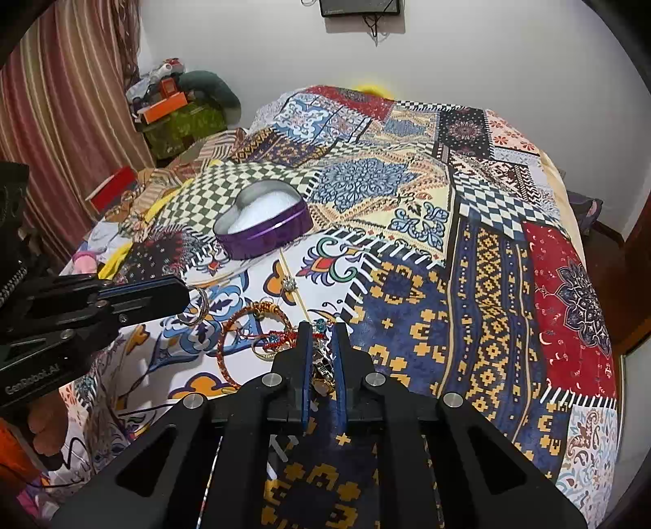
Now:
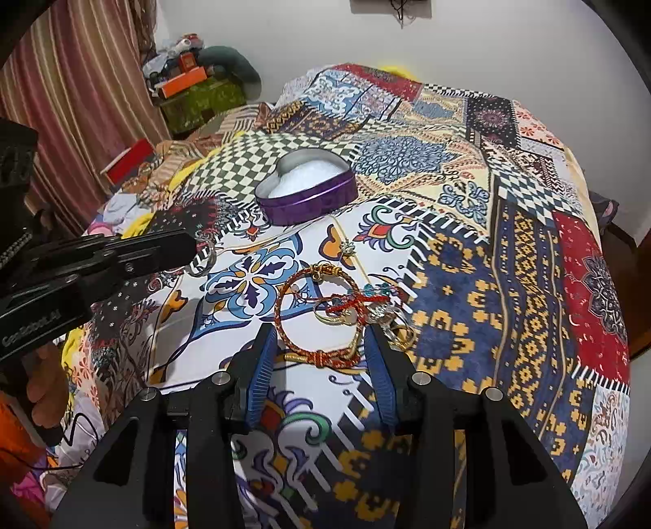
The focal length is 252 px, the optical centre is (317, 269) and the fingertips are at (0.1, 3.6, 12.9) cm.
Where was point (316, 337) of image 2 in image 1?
[251, 372]
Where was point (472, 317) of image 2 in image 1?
[413, 351]
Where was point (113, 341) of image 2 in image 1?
[91, 370]
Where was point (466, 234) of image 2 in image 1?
[417, 259]
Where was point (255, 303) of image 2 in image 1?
[204, 339]
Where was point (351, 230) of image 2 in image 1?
[295, 265]
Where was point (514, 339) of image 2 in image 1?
[462, 371]
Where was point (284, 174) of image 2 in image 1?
[244, 207]
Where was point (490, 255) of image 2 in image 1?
[447, 279]
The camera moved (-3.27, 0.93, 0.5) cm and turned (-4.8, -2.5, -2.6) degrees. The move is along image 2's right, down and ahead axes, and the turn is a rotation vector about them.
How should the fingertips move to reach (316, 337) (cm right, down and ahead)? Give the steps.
Match in image 1: (251, 372)
Lens distortion: too large to triangulate
Depth by eye ≈ 13.1 cm
Right of the camera ≈ -0.1 cm
Down from the camera ≈ 3.7 cm
Offset = (right, down, depth) − fingertips = (-0.1, 3.7, 13.1) − (0.1, 3.6, 12.9) = (-0.2, 0.1, 0.2) cm
Would closing now pinch that exact spot? yes
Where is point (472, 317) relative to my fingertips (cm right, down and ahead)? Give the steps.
Match in image 1: (413, 351)
Lens distortion: too large to triangulate
Depth by eye ≈ 12.3 cm
Right of the camera ≈ 8.9 cm
Down from the camera ≈ 2.8 cm
Offset = (right, down, depth) − fingertips = (8.9, 2.8, 12.3) − (0.1, 3.6, 12.9) = (8.8, -0.8, -0.6) cm
Would closing now pinch that exact spot? no
